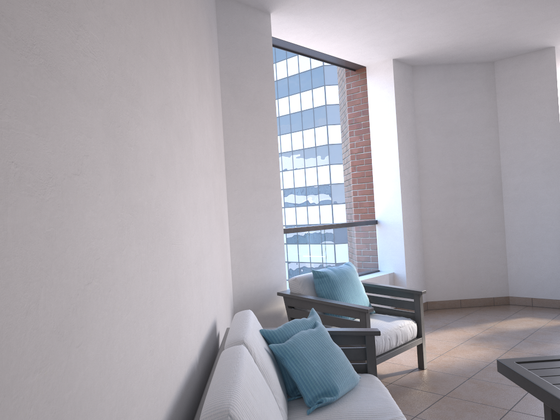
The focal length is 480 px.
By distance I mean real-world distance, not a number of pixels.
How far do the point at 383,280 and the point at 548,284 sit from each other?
1.90 m

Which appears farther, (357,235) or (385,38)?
(357,235)

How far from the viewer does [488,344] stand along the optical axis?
4.20 metres

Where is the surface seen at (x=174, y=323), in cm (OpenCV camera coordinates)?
(-31, 33, 143)

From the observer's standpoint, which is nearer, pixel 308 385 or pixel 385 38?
pixel 308 385

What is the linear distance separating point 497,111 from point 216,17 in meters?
3.77

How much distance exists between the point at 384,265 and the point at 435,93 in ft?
6.98

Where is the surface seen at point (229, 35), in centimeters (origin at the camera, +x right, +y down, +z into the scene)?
(-38, -132, 368)

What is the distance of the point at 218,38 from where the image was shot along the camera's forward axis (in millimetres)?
3599

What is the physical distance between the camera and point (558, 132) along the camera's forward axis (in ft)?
17.6

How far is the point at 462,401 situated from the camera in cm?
304

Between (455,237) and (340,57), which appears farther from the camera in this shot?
(455,237)

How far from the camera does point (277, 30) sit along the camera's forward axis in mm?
4400

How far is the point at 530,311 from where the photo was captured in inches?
210

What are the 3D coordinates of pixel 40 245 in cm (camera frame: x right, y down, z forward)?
(-31, 5, 62)

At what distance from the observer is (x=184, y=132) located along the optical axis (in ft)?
5.96

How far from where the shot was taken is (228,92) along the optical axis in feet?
12.0

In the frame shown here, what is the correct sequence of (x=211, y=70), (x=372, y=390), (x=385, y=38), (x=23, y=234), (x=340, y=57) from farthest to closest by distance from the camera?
(x=340, y=57) → (x=385, y=38) → (x=211, y=70) → (x=372, y=390) → (x=23, y=234)

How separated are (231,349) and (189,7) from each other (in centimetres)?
148

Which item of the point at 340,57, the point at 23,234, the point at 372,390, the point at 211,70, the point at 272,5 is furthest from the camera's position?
the point at 340,57

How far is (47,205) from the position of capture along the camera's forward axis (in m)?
0.65

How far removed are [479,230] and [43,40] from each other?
5.79m

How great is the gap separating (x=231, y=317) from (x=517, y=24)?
3.81 metres
